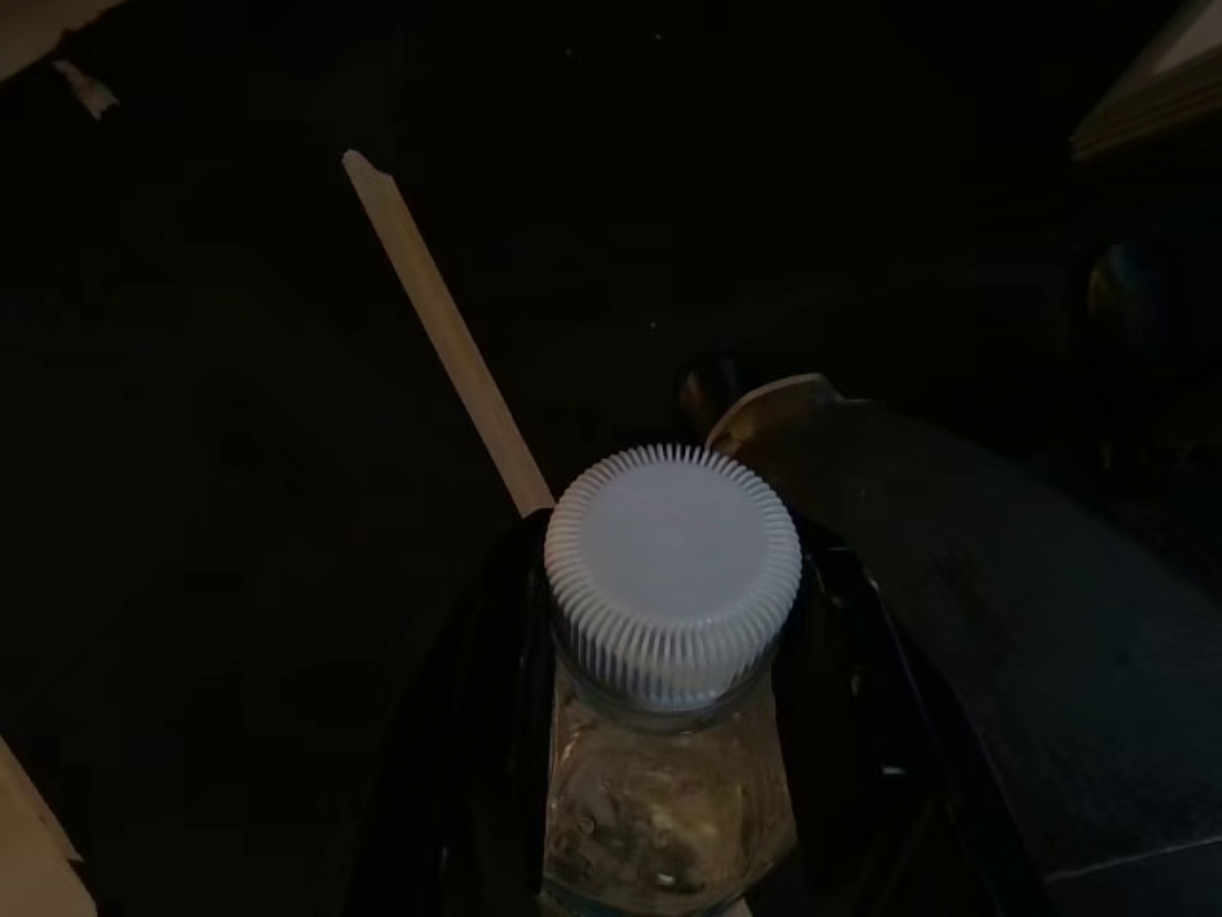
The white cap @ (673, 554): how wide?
Approx. 2.8 cm.

